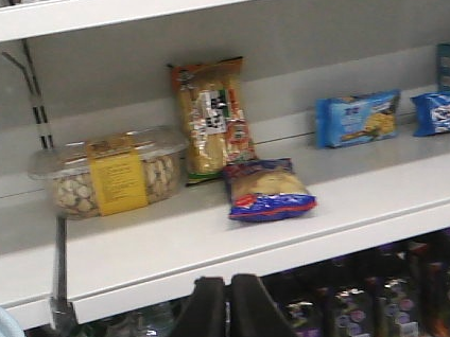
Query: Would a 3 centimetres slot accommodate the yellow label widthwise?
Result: No.
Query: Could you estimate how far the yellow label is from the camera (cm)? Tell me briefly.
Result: Depth: 74.6 centimetres.
